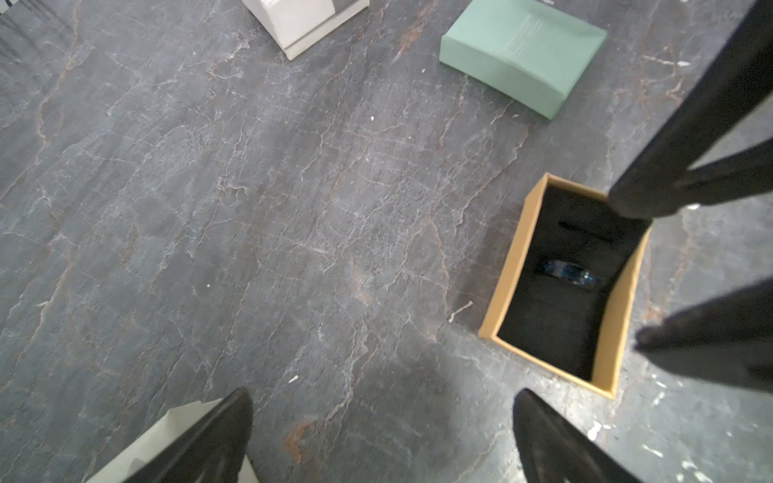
L/R of the mint green box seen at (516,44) w.r.t. gripper - right
forward end effector travel left to the mint green box - 12.9 cm
